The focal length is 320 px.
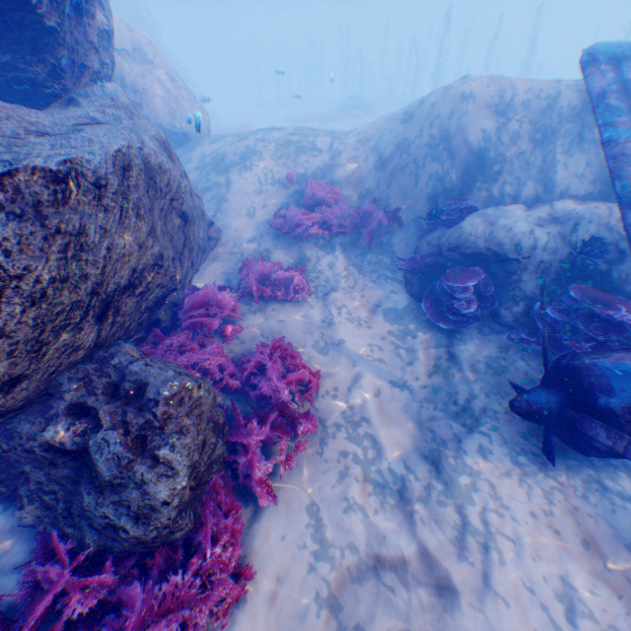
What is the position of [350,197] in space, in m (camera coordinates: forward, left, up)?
(9.52, -1.06, 3.56)

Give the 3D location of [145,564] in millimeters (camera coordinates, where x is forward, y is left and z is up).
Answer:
(3172, 1710, -2503)

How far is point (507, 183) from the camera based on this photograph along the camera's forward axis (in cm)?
821

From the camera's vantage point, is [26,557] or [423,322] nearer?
[26,557]

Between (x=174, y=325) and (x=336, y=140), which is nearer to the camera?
(x=174, y=325)

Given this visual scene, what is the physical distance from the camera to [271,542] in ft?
11.5

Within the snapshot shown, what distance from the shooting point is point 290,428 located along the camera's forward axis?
452 centimetres

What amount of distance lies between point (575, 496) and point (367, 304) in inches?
183

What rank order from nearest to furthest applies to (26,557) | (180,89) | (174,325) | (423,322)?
(26,557) → (174,325) → (423,322) → (180,89)

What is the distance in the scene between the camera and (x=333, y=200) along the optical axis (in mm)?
9477

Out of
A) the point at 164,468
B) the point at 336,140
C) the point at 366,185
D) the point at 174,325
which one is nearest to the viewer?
the point at 164,468

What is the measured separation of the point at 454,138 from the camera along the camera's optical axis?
28.2ft

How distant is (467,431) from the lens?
15.9 feet

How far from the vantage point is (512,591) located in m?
3.37

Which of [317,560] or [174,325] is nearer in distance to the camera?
[317,560]

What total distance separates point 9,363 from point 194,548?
239cm

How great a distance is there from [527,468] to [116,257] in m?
5.98

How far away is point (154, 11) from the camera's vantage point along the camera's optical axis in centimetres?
5038

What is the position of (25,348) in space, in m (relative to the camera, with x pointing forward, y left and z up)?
(2.76, 2.54, -0.29)

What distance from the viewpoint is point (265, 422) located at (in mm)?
4324

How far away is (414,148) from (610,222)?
5.05 m

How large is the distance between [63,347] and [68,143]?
2.43m

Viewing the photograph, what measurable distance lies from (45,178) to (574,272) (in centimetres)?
782
